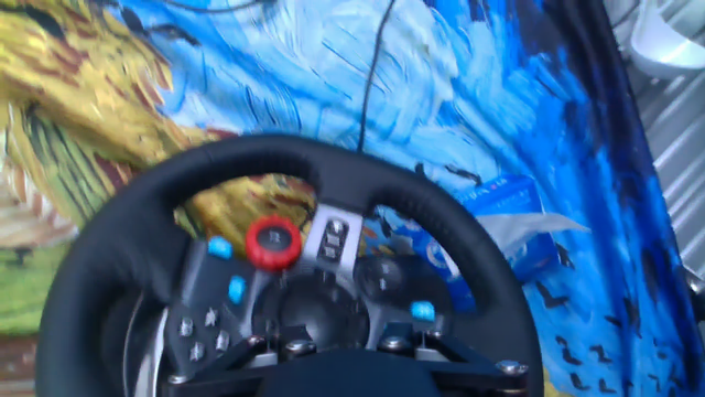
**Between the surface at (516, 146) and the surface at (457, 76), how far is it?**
The vector from the surface at (457, 76) to the surface at (516, 146) has a length of 3.2 inches.

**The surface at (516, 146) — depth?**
Seen from the camera, the surface at (516, 146) lies at a depth of 17.3 inches.

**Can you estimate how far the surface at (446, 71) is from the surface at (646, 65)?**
The real-world distance between the surface at (646, 65) and the surface at (446, 71) is approximately 7.0 inches.

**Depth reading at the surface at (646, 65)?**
The camera is separated from the surface at (646, 65) by 17.1 inches.

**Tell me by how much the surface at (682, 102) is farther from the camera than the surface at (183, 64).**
The difference in camera distance, the surface at (682, 102) minus the surface at (183, 64), is 2.4 inches.

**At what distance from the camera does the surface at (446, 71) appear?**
By my estimate, the surface at (446, 71) is 16.4 inches from the camera.

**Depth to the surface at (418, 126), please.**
Looking through the camera, the surface at (418, 126) is about 16.8 inches away.

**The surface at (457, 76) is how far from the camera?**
The surface at (457, 76) lies at roughly 16.5 inches from the camera.

